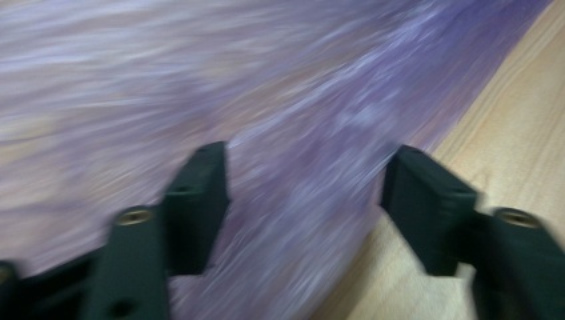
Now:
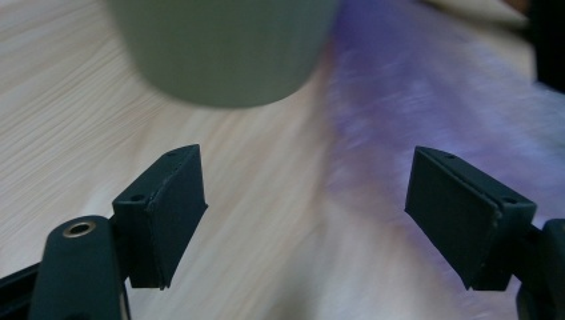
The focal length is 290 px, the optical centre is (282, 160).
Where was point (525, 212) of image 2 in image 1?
on the gripper
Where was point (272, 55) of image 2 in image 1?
out of view
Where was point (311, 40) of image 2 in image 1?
out of view
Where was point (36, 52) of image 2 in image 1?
out of view
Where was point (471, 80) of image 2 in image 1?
out of view
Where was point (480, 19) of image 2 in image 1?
out of view
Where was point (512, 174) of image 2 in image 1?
out of view
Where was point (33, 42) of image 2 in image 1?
out of view
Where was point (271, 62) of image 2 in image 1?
out of view
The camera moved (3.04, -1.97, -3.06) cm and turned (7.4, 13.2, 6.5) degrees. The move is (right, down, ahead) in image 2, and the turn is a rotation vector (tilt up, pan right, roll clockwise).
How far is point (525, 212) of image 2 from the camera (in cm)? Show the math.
Same point in image 1: it moves with the camera, so can't triangulate
Depth ≈ 6.5 cm
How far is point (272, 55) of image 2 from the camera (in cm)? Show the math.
Same point in image 1: out of view, so can't triangulate
Depth ≈ 18.3 cm
